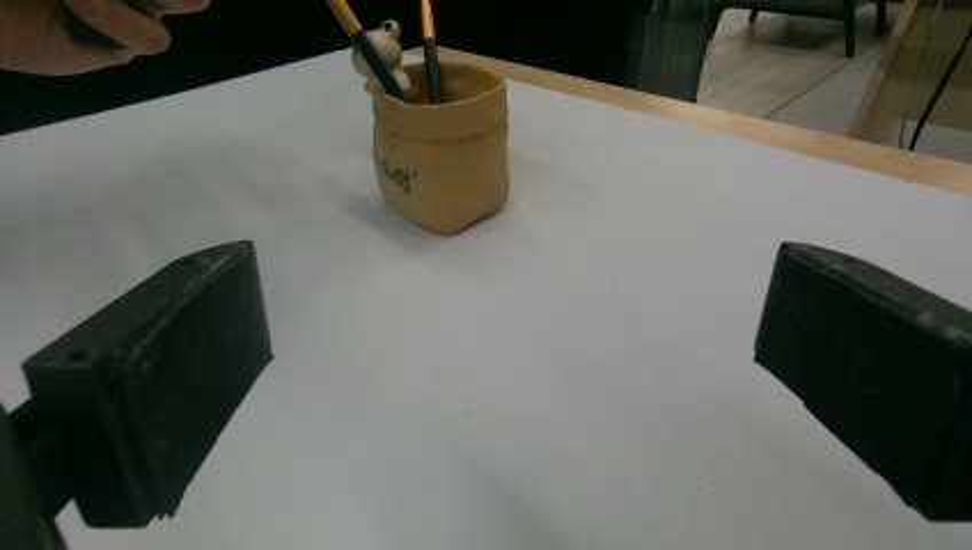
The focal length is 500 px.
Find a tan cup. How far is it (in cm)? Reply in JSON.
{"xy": [441, 143], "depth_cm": 25.3}
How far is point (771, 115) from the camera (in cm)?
213.0
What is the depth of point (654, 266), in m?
0.257
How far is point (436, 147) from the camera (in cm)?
25.5
